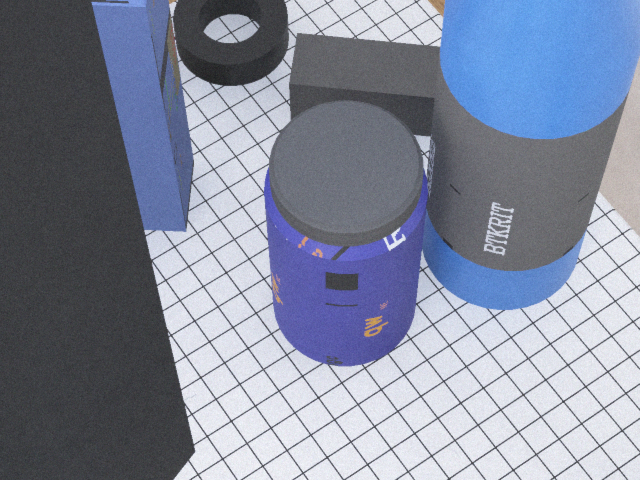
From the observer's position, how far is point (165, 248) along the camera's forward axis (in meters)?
0.72

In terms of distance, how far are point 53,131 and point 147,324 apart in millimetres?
115

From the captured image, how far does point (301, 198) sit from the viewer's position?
58.6 centimetres

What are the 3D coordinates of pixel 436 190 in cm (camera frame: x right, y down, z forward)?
(5.0, -2.1, 65.5)

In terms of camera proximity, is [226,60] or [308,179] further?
[226,60]

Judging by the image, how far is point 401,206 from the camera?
58.5 cm

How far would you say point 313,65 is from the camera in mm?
731

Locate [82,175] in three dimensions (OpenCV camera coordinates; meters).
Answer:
(-0.053, -0.014, 0.335)

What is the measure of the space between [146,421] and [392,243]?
168mm

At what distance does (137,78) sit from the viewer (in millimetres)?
613

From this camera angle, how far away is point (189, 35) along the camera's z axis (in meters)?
0.76

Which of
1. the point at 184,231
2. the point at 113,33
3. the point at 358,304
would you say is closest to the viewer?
the point at 113,33

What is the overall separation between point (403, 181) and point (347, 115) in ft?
0.12

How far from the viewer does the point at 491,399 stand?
68.5 cm

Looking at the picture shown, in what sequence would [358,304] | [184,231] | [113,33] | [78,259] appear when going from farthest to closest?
[184,231]
[358,304]
[113,33]
[78,259]

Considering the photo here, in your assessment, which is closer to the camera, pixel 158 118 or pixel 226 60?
pixel 158 118

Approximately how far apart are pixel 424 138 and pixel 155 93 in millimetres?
176

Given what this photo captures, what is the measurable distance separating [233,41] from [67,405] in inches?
16.09

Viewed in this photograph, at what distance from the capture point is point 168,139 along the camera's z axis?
2.143ft

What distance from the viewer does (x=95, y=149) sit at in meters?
0.33

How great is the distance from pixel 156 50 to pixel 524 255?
183 mm

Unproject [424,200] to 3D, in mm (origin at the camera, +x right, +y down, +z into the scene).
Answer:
(42, -16, 607)

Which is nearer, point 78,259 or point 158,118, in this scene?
point 78,259
